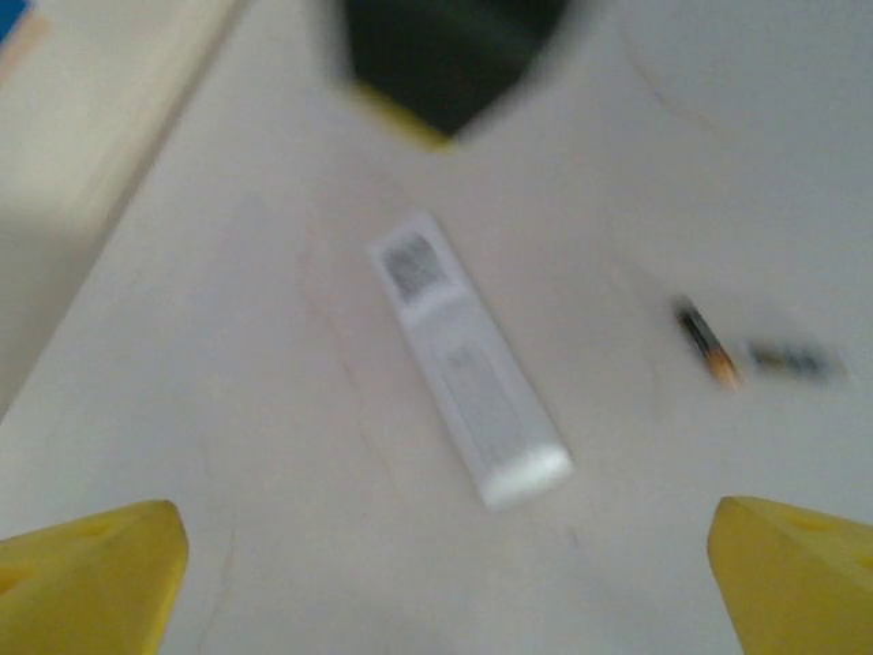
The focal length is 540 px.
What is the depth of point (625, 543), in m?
0.245
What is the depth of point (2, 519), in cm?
40.9
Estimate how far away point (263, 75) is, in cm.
48.6
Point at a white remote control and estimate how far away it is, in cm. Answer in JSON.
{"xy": [513, 453], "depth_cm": 26.9}
